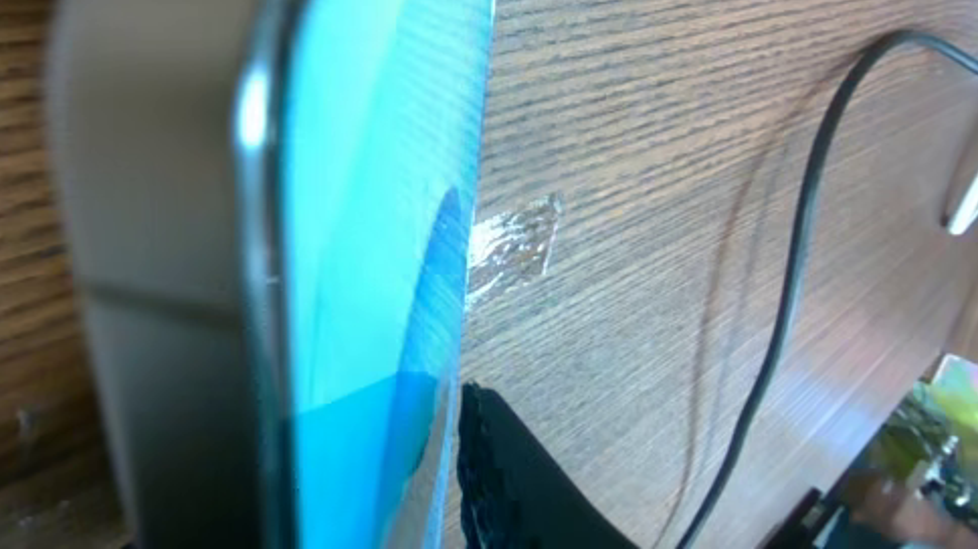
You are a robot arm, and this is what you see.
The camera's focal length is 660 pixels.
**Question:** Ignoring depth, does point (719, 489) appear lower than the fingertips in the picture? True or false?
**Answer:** True.

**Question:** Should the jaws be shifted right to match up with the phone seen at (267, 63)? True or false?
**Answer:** False.

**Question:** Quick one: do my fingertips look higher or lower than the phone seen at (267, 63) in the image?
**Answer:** Lower.

